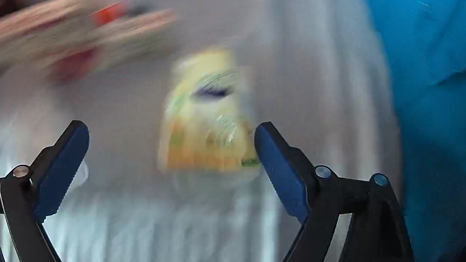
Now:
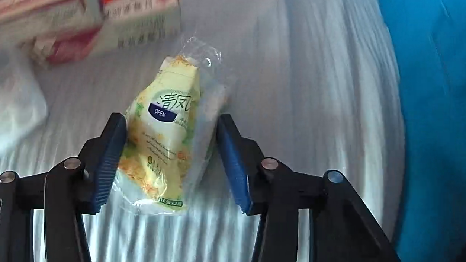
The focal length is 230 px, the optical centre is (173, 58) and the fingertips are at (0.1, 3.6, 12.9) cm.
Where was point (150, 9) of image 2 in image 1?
[144, 29]
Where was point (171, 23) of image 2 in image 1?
[165, 41]
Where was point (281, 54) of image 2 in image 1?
[273, 65]
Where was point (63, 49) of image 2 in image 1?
[66, 66]
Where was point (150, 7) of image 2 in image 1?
[144, 27]
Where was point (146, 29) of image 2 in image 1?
[142, 47]
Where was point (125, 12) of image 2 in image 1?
[121, 32]
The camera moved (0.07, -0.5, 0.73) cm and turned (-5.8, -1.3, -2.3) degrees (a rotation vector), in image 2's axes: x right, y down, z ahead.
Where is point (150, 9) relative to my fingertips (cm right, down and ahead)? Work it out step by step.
Same point in image 1: (144, 29)
Lens distortion: small
With the camera's turn undone = (144, 29) rotated by (5.8, 1.3, 2.3) degrees = (150, 4)
Parallax in y = 4 − 9 = -5 px, too small to triangulate
Estimated depth ≈ 15.0 cm
Right of the camera = (x − centre x) × depth ÷ focal length = (150 − 173) × 15.0 ÷ 230 = -1.5 cm
Down from the camera = (y − centre y) × depth ÷ focal length = (9 − 58) × 15.0 ÷ 230 = -3.2 cm
From the fingertips = (right, down, depth) − fingertips = (-1.5, -3.2, 15.0) − (0.1, 3.6, 12.9) = (-1.6, -6.8, 2.1) cm
Would the fingertips close on that exact spot? no
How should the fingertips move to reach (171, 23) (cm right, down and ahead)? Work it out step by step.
Same point in image 1: (165, 41)
Lens distortion: small
With the camera's turn undone = (165, 41) rotated by (5.8, 1.3, 2.3) degrees = (171, 17)
Parallax in y = 17 − 23 = -6 px, too small to triangulate
Estimated depth ≈ 16.3 cm
Right of the camera = (x − centre x) × depth ÷ focal length = (171 − 173) × 16.3 ÷ 230 = -0.1 cm
Down from the camera = (y − centre y) × depth ÷ focal length = (23 − 58) × 16.3 ÷ 230 = -2.5 cm
From the fingertips = (right, down, depth) − fingertips = (-0.1, -2.5, 16.3) − (0.1, 3.6, 12.9) = (-0.2, -6.1, 3.4) cm
Would the fingertips close on that exact spot? no
